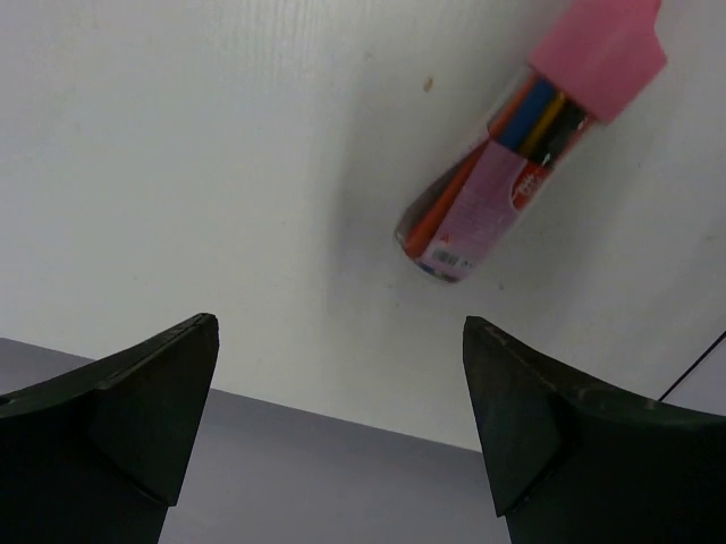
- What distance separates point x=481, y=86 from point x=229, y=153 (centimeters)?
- Approximately 12.8 cm.
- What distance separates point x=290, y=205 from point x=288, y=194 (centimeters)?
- Approximately 0.7 cm.
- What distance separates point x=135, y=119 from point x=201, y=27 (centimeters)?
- Approximately 6.1 cm.
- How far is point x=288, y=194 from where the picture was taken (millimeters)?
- Approximately 241 mm.
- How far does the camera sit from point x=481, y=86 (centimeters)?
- Approximately 19.8 cm.
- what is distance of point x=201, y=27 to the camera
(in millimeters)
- Approximately 199 mm.
